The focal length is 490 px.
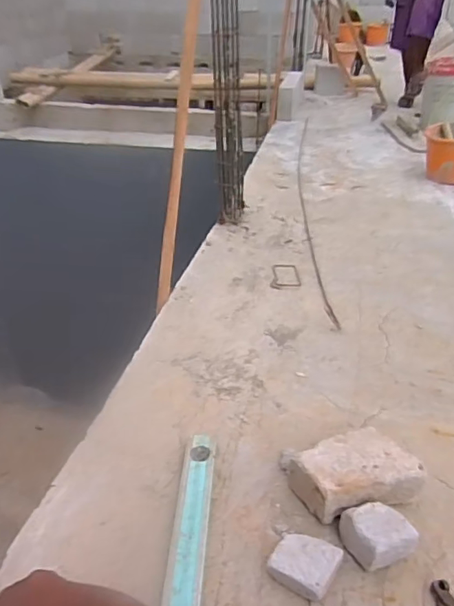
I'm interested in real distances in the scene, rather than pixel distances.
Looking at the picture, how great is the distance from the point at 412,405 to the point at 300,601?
23.57 inches

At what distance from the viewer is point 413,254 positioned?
186.5cm

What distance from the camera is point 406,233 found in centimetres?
202.2

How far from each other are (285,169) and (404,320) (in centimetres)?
146.2

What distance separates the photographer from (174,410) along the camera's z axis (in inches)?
44.03

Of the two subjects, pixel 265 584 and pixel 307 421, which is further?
pixel 307 421

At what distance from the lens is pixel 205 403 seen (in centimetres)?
115.2

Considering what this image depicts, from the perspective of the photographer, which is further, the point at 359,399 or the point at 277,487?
the point at 359,399

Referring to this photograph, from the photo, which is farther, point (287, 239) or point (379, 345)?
point (287, 239)

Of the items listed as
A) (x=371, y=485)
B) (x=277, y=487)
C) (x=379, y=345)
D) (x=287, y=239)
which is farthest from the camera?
(x=287, y=239)

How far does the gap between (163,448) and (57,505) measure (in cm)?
23.6

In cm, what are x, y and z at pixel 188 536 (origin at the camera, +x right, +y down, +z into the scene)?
(-6.8, 41.0, 81.8)

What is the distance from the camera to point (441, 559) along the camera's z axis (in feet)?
2.690

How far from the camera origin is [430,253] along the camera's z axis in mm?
1896

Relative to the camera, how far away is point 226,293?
161.8 cm

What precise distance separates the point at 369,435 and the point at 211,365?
475 millimetres

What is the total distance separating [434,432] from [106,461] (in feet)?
2.342

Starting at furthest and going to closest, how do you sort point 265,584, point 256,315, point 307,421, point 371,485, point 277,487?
point 256,315 > point 307,421 > point 277,487 > point 371,485 > point 265,584

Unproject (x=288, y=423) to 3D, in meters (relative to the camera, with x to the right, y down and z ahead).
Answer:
(0.142, 0.279, 1.110)

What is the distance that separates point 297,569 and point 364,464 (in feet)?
0.757

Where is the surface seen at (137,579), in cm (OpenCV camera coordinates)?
(-14.6, 45.3, 75.5)

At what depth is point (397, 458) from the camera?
887 mm

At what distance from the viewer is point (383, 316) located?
1487 mm
